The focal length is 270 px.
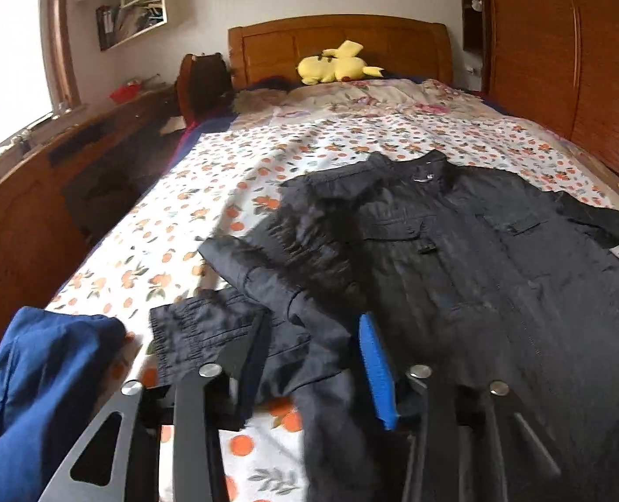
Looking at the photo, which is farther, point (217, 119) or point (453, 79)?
point (453, 79)

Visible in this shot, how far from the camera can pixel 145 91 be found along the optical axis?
4.484ft

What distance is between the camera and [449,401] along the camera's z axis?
60 mm

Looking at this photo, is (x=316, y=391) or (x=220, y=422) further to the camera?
(x=316, y=391)

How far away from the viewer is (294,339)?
8.92 inches

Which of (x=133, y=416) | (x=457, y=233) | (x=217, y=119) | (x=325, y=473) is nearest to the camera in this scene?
(x=133, y=416)

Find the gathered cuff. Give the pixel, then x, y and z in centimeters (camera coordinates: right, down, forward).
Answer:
(195,330), at (-11.6, 8.0, 24.7)

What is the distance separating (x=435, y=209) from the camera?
37.4 centimetres

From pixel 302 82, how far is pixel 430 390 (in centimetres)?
165.0

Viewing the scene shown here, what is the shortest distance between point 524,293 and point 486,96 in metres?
1.576

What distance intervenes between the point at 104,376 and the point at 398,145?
75.6 centimetres

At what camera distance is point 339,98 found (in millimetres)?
1175

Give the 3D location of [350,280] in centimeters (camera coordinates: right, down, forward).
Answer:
(4.3, 3.1, 27.8)

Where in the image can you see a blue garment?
(46, 387)

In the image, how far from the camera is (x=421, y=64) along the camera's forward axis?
53.19 inches

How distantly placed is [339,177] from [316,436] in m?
0.383

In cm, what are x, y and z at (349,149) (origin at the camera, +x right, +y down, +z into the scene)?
(9.6, -24.8, 62.2)

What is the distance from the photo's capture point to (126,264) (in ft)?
1.225

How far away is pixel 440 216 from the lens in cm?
36.2
